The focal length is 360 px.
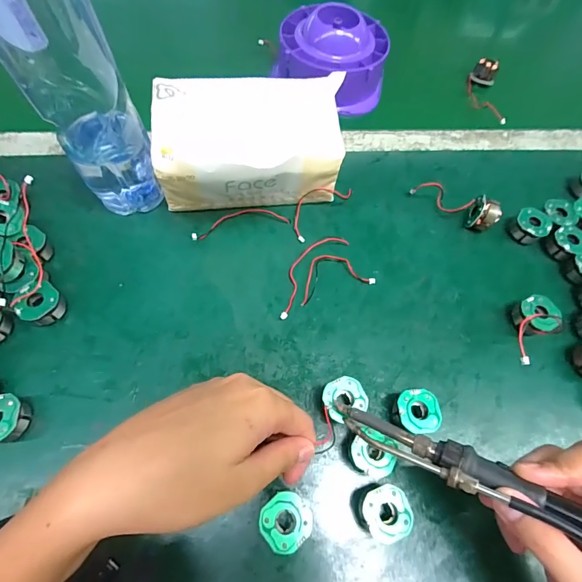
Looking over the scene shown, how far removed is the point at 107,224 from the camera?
334 millimetres

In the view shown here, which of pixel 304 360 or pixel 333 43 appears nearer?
pixel 304 360

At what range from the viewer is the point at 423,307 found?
0.31m

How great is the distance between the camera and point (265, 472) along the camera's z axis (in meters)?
0.17

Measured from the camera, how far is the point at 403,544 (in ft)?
0.78

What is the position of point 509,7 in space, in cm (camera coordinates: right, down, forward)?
(46.5, -60.2, 75.6)

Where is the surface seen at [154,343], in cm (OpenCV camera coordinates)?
(-11.0, 4.3, 28.7)

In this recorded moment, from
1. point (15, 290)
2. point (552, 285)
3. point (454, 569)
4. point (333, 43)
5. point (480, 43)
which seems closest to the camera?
point (454, 569)

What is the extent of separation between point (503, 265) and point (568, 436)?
0.500ft

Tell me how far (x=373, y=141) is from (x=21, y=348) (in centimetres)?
39.3

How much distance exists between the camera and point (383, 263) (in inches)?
13.03

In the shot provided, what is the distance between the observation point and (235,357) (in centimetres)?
28.3

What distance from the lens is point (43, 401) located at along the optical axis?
0.26 meters

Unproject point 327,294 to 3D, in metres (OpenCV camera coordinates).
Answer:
(0.032, 0.003, 0.312)

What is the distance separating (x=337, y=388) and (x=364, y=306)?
0.08 meters

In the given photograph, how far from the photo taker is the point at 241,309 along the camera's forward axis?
303mm

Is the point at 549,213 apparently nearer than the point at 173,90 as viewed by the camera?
No

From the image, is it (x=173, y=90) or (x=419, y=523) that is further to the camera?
(x=173, y=90)

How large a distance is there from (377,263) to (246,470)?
22.1 cm

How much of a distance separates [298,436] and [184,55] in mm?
701

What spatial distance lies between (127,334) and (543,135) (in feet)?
1.69

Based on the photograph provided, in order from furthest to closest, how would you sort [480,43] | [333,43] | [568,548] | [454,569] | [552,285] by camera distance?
1. [480,43]
2. [333,43]
3. [552,285]
4. [454,569]
5. [568,548]

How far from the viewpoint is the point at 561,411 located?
28.7cm
